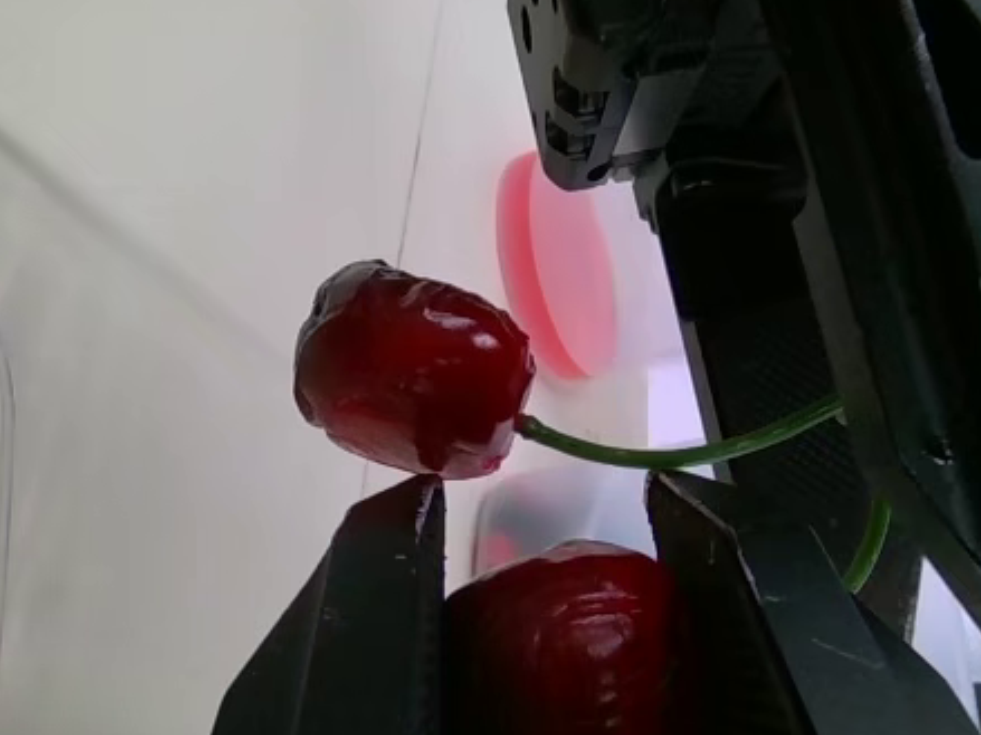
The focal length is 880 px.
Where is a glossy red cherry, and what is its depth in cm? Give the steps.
Pixel: (412, 371)
Endpoints: (299, 334), (521, 410)
Apparent size = sqrt((521 - 299)**2 + (410 - 334)**2) = 235 px
Real size ~ 2.8 cm
Depth = focal length * real size / apparent size = 880 * 2.8 / 235 = 10.5 cm
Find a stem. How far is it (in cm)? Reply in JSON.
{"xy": [734, 450], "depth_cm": 10.5}
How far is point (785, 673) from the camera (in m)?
0.06
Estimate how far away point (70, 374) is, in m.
0.26
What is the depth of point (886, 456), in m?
0.07
